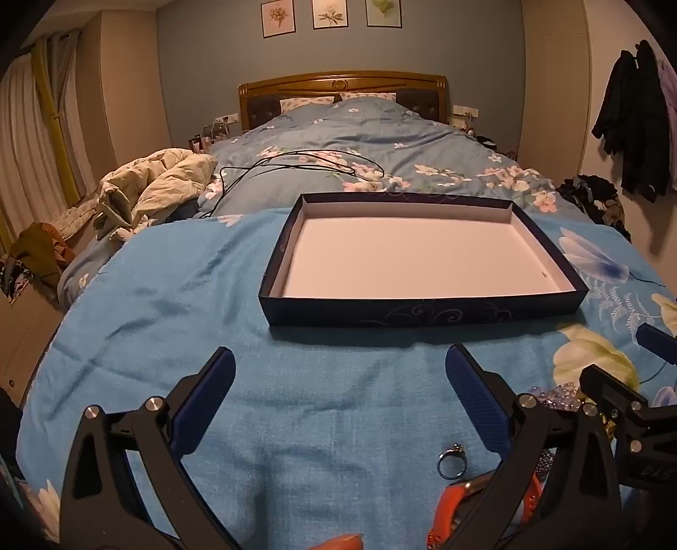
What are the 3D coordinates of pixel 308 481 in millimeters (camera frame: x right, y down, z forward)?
(-17, 114, 108)

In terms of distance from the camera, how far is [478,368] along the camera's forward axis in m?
0.08

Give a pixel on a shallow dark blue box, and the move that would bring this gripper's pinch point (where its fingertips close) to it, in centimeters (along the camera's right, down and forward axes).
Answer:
(423, 311), offset (6.0, -0.7, 4.9)

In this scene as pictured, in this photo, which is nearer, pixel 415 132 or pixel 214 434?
pixel 214 434

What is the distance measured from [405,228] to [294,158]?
0.51 meters

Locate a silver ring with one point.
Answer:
[452, 461]

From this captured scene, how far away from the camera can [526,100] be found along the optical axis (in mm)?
1577

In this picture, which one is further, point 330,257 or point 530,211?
point 530,211

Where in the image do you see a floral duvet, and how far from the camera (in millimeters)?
(381,144), 1056 millimeters

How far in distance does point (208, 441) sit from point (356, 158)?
2.941 ft

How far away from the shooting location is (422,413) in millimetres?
139

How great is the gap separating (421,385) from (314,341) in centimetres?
8.3

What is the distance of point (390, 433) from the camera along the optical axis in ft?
0.43

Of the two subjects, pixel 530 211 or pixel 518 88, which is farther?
pixel 518 88

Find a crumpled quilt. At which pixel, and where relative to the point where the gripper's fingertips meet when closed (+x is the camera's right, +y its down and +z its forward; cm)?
(161, 182), offset (-53.8, -30.9, 48.5)

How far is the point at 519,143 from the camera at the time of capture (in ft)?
6.34

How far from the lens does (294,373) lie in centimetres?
16.6

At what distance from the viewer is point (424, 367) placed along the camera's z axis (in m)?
0.17

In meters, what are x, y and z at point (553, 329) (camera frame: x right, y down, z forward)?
(0.193, 0.051, 0.172)

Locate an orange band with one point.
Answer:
(459,499)

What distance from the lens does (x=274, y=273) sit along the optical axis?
0.710ft

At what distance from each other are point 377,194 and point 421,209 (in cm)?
6.1

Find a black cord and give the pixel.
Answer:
(296, 163)
